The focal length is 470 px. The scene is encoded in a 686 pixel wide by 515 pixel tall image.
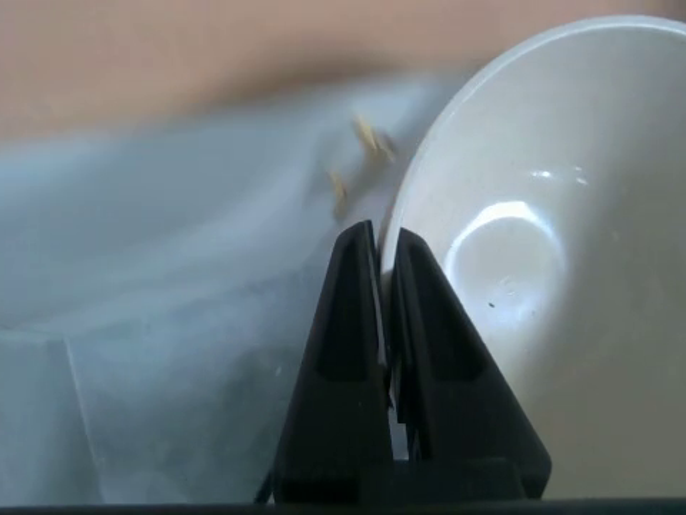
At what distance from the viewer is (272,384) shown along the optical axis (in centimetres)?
89.2

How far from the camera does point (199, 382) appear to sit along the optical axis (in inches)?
33.90

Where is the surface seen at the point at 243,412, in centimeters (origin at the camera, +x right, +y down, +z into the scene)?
(-18.8, 29.3, 87.3)

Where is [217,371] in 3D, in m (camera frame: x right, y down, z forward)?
(-0.236, 0.215, 0.873)

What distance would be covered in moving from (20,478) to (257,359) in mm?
402

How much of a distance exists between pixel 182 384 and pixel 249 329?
156mm

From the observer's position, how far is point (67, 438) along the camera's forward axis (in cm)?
74.3

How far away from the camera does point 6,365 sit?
629 millimetres

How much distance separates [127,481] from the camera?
0.805m

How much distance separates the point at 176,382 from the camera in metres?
0.850

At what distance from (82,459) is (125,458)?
0.222 ft

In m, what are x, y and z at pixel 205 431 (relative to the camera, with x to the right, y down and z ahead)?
(-0.255, 0.320, 0.849)

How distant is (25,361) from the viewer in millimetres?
676

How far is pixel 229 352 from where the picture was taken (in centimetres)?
88.4

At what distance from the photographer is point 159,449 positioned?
82.5 cm
